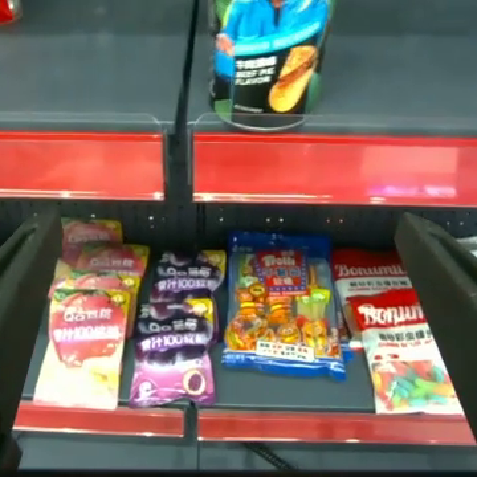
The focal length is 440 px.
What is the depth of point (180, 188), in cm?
28.1
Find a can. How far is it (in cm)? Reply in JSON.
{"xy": [269, 32], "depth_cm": 21.5}
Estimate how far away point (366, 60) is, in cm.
31.6
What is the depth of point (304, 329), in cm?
60.3
